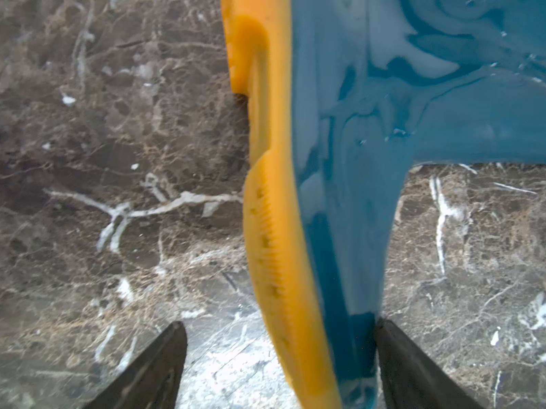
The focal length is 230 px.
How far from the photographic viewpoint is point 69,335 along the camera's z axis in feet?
0.504

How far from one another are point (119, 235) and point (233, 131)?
0.101 meters

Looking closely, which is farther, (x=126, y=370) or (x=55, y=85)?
(x=55, y=85)

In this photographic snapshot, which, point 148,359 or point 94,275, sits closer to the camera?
point 148,359

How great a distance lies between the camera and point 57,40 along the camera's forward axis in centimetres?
15.2

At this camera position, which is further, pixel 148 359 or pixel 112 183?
pixel 112 183

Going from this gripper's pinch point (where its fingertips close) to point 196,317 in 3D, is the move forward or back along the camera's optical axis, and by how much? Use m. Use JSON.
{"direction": "forward", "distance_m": 0.065}

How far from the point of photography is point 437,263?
0.574ft

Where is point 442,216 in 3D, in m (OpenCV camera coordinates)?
(0.132, 0.009, 0.175)

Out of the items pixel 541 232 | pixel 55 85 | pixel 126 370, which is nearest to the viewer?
pixel 126 370

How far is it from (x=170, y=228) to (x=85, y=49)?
0.403ft

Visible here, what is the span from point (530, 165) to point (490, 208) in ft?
0.161

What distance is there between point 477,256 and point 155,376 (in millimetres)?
226

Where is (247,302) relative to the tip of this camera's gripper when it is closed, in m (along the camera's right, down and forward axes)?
(-0.021, 0.015, 0.067)

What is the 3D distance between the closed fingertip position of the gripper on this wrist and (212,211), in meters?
0.091

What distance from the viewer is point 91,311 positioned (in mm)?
155

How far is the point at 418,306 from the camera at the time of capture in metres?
0.174

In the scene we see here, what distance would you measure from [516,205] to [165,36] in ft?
0.957

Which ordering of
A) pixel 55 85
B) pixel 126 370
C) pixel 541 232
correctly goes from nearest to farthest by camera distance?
pixel 126 370, pixel 55 85, pixel 541 232

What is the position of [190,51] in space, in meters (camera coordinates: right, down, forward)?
(-0.057, -0.098, 0.159)

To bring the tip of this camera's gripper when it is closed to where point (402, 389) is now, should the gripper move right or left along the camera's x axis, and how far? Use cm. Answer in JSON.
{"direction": "right", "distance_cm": 4.0}

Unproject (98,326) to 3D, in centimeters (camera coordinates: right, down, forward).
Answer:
(-11.5, 7.5, 15.5)

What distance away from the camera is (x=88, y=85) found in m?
0.154

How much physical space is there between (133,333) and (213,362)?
56 mm

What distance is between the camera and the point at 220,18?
0.160m

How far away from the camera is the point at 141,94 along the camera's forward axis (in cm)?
15.6

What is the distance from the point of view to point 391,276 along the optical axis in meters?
0.172
